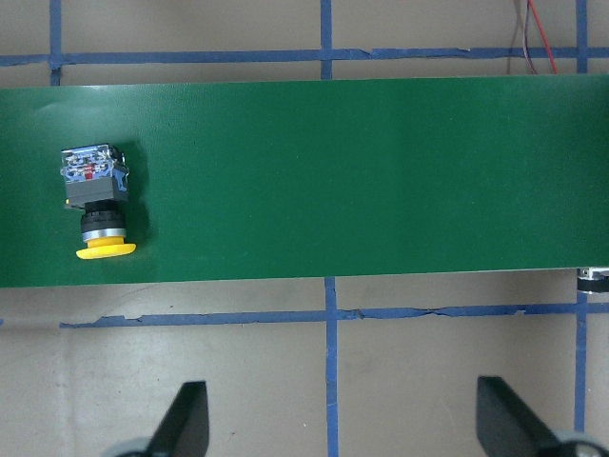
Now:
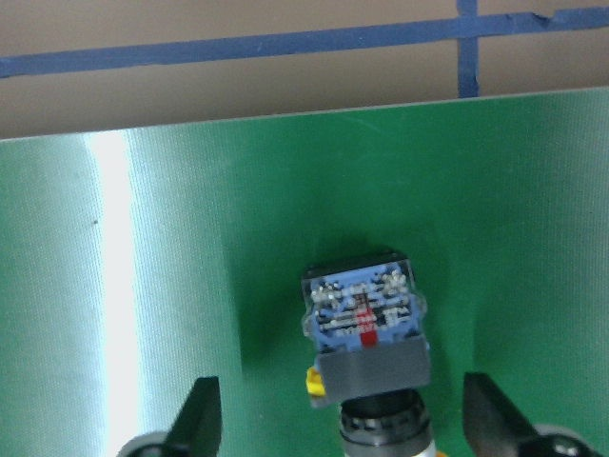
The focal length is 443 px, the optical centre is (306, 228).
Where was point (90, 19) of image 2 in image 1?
[125, 36]
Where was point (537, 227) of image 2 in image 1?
[333, 141]
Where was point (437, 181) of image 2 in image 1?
[287, 117]
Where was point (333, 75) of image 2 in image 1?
[254, 74]
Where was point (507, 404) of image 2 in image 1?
on the gripper
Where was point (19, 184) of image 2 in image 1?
[91, 107]
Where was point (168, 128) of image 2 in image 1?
[165, 85]
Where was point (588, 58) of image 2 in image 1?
[390, 74]
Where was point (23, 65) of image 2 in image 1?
[85, 58]
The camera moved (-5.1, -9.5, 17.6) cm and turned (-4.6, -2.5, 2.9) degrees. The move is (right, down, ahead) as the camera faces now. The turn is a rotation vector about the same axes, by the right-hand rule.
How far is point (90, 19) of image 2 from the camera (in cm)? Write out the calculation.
In image 1: (125, 36)
Lens distortion: small
Without the rotation = (125, 36) rotated by (4.6, 2.5, -2.9) degrees = (130, 5)
Disparity in x = 130 - 90 = 40 px
Pixels from centre = 130 - 306 = -176 px
Depth = (focal length · move right - pixels from centre · move ahead) / disparity = (443 · (-5.1) - (-176) · 17.6) / 40 = (-2259.3 - (-3097.6)) / 40 = 838.3 / 40 = 21.0 cm
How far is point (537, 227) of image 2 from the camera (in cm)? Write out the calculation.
In image 1: (333, 141)
Lens distortion: small
Without the rotation = (333, 141) rotated by (4.6, 2.5, -2.9) degrees = (348, 101)
Disparity in x = 348 - 537 = -189 px
Pixels from centre = 348 - 306 = 42 px
Depth = (focal length · move right - pixels from centre · move ahead) / disparity = (443 · (-5.1) - 42 · 17.6) / (-189) = (-2259.3 - 739.2) / (-189) = -2998.5 / (-189) = 15.9 cm
